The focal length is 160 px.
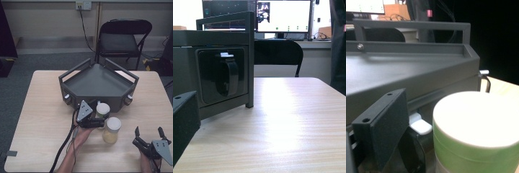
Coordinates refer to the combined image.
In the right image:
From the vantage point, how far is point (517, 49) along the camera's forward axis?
100.5 centimetres

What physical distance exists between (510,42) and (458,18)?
24.71 inches

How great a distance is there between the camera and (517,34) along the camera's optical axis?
0.995 metres

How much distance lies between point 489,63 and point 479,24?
36.5cm

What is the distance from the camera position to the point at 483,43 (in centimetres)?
133.9

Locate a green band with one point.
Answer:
(480, 120)

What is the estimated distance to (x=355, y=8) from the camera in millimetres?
1573

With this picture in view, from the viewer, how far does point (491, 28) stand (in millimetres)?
1234

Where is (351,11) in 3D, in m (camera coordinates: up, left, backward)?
(0.696, 0.738, -1.560)

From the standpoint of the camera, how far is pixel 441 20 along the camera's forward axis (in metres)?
1.483

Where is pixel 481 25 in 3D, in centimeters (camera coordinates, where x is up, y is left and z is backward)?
(53.0, -42.9, -131.3)

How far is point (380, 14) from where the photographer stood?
171.5 cm

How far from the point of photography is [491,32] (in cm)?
124.1
